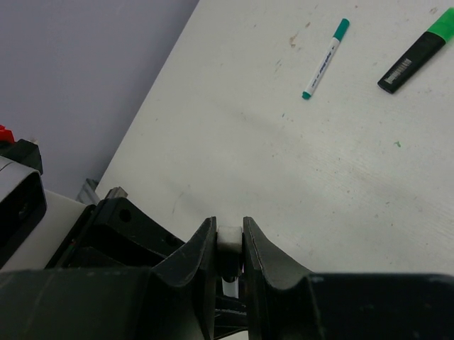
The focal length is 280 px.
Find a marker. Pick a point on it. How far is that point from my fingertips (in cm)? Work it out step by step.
Where the fingertips would meet: pixel (230, 207), depth ≈ 14.9 cm
Marker: pixel (344, 24), depth ≈ 38.5 cm
Ahead = object depth − fingertip depth = 38.5 − 14.9 = 23.6 cm
Right of the fingertips ≈ 15.7 cm
Down from the fingertips ≈ -22.7 cm
Total distance = √(ahead² + right² + down²) = √(23.6² + 15.7² + (-22.7)²) = 36.3 cm
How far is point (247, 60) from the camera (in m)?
0.49
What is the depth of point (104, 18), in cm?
55.3
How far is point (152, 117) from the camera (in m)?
0.61
